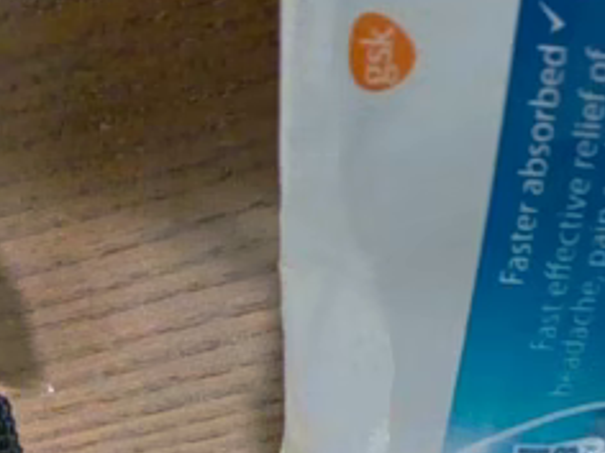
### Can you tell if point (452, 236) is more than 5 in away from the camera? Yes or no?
No.

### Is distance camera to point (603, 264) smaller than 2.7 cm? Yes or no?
No.

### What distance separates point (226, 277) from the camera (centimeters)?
10.2

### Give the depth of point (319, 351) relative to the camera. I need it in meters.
0.067

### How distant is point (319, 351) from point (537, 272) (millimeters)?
18

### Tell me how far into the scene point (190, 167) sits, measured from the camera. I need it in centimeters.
9.4

